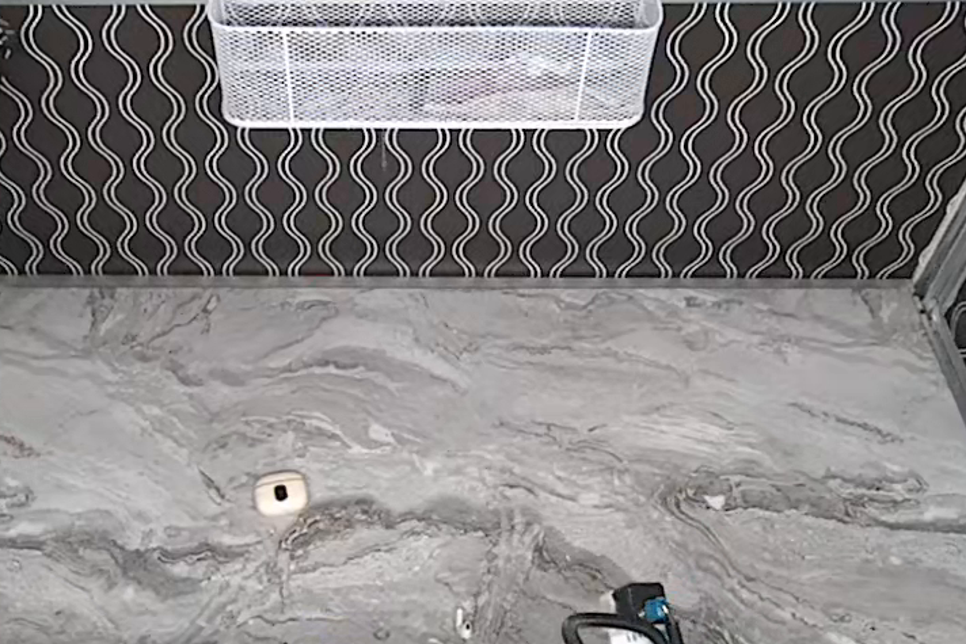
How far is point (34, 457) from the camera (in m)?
1.074
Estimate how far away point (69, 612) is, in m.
0.962
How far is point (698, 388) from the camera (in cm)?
113.9
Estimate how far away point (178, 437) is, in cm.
109.1
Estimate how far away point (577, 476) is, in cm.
106.0
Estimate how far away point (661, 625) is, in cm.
71.0
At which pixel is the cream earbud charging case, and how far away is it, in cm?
(277, 495), 101.7 cm
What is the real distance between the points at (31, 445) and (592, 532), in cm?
59.5
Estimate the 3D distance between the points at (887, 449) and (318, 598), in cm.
62.8
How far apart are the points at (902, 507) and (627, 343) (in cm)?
33.6
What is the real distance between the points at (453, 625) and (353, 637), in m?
0.095
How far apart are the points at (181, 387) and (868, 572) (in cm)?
74.1
